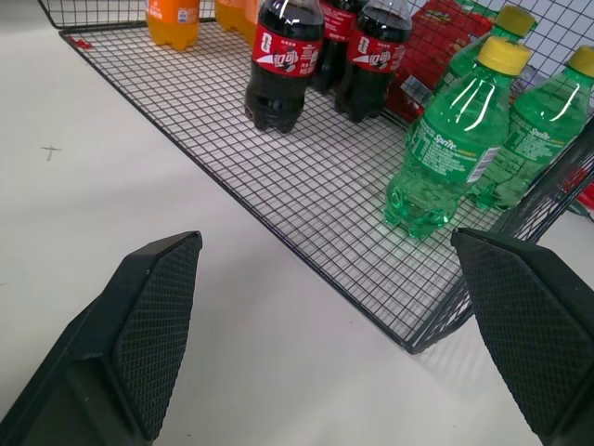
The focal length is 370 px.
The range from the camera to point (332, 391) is 0.215 metres.
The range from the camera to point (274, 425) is 0.194 metres.
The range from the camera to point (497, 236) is 0.088 metres.
